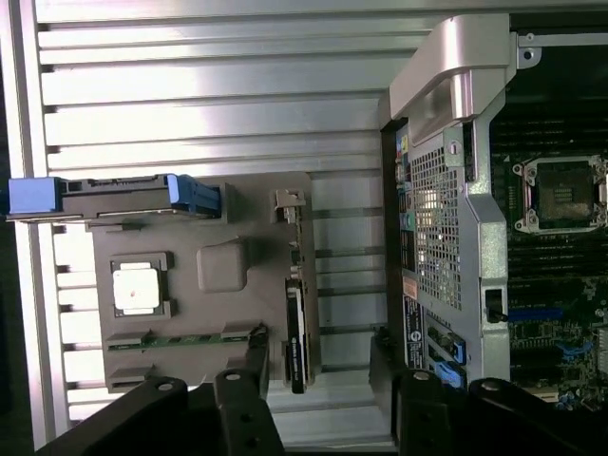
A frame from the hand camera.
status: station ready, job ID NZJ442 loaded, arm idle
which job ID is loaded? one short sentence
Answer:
The loaded job ID is NZJ442.
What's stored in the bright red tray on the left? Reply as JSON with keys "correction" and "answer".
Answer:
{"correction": "the tray on the left is grey, not red", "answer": "computer parts"}
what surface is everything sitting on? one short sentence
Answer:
Everything sits on a silver, slotted metal work surface.
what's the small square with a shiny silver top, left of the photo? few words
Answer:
a CPU
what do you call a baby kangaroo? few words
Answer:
a joey
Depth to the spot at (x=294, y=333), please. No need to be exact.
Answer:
Approx. 30cm
